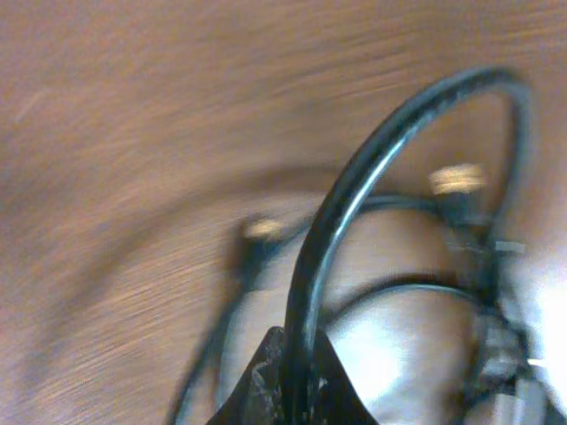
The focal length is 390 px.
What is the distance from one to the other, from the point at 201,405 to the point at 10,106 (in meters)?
0.13

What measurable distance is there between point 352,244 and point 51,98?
13.8 cm

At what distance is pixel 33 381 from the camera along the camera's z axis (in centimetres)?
13.9

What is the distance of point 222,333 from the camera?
164mm

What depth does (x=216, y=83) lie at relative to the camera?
6.40 inches

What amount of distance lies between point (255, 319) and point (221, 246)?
0.119 feet

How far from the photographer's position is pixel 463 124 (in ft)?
0.71

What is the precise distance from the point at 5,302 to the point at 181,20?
0.12m

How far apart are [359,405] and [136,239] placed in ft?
0.38

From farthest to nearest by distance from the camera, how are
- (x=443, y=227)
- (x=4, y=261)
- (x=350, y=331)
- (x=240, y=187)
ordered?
(x=443, y=227) → (x=350, y=331) → (x=240, y=187) → (x=4, y=261)

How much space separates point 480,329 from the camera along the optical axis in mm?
223

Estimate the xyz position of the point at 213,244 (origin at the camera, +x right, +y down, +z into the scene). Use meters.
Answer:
(-0.029, 0.014, 0.163)

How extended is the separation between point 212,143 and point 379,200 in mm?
88

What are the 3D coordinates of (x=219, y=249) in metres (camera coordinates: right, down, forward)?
(-0.027, 0.016, 0.164)

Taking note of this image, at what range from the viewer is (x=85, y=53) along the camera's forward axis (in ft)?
0.47

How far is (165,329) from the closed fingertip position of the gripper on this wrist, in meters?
0.08

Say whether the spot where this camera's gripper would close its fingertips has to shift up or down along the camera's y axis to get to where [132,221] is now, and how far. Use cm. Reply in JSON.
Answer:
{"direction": "up", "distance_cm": 3.0}

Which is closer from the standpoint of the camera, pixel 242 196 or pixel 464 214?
pixel 242 196

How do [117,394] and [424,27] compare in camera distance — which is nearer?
[117,394]

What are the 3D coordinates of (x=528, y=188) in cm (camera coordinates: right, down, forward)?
(15.9, -1.6, 23.9)

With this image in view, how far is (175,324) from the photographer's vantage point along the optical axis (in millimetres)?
157

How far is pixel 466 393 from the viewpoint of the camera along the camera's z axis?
0.716ft

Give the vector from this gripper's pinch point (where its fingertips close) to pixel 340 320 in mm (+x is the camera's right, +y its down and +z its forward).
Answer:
(24, 19, 90)

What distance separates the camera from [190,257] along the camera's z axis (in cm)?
15.9

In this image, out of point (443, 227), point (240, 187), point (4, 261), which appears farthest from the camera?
point (443, 227)

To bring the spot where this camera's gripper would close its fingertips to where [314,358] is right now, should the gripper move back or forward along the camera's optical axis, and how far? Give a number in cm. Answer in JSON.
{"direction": "back", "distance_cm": 2.0}
